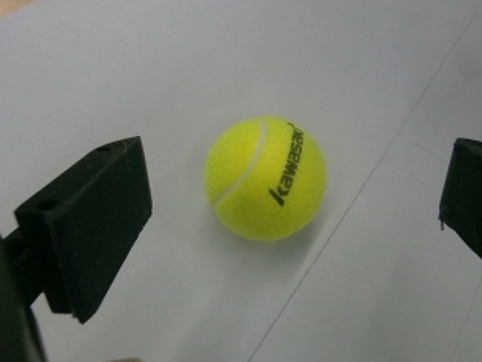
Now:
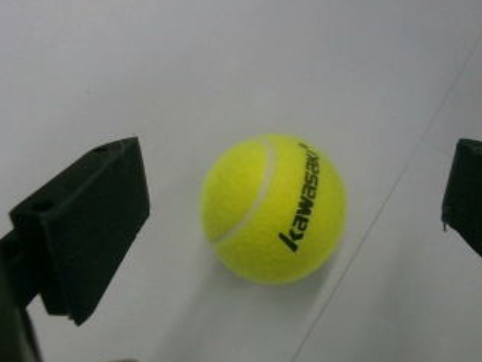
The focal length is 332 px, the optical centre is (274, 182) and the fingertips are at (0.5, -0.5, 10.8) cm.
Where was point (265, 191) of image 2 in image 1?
[258, 156]
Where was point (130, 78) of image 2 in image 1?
[142, 80]
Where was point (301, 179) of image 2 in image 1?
[287, 147]
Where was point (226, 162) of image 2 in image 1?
[227, 135]
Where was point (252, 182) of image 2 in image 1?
[248, 148]
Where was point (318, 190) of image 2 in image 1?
[301, 156]
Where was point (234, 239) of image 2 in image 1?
[232, 195]
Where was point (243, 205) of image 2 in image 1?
[240, 166]
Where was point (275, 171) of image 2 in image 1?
[266, 141]
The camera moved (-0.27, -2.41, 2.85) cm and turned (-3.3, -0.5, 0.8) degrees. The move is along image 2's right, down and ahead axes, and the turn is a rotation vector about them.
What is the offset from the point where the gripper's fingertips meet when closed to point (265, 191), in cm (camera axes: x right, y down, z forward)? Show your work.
Same point in image 1: (258, 156)
Lens distortion: small
With the camera's turn undone = (258, 156) rotated by (3.3, 0.5, -0.8) degrees = (260, 137)
Parallax in y = 137 − 191 = -54 px
Pixels from centre = 137 − 182 = -45 px
Depth = (focal length × move down − pixels from centre × move ahead) / parallax = (332 × (-2.41) − (-45) × 2.85) / (-54) = (-800.12 − (-128.25)) / (-54) = -671.87 / (-54) = 12.4 cm
Right of the camera = (x − centre x) × depth / focal length = (265 − 274) × 12.4 / 332 = -0.3 cm
Down from the camera = (y − centre y) × depth / focal length = (191 − 182) × 12.4 / 332 = 0.3 cm
From the fingertips = (right, down, depth) − fingertips = (-0.3, 0.3, 12.4) − (0.5, -0.5, 10.8) = (-0.8, 0.8, 1.6) cm
If I closed now, would that point be between the fingertips? maybe
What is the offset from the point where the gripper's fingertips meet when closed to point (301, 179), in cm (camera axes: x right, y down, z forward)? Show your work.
Same point in image 1: (287, 147)
Lens distortion: small
With the camera's turn undone = (287, 147) rotated by (3.3, 0.5, -0.8) degrees = (289, 127)
Parallax in y = 127 − 179 = -52 px
Pixels from centre = 127 − 182 = -55 px
Depth = (focal length × move down − pixels from centre × move ahead) / parallax = (332 × (-2.41) − (-55) × 2.85) / (-52) = (-800.12 − (-156.75)) / (-52) = -643.37 / (-52) = 12.4 cm
Right of the camera = (x − centre x) × depth / focal length = (301 − 274) × 12.4 / 332 = 1.0 cm
Down from the camera = (y − centre y) × depth / focal length = (179 − 182) × 12.4 / 332 = -0.1 cm
From the fingertips = (right, down, depth) − fingertips = (1.0, -0.1, 12.4) − (0.5, -0.5, 10.8) = (0.5, 0.4, 1.6) cm
If I closed now, would that point be between the fingertips? maybe
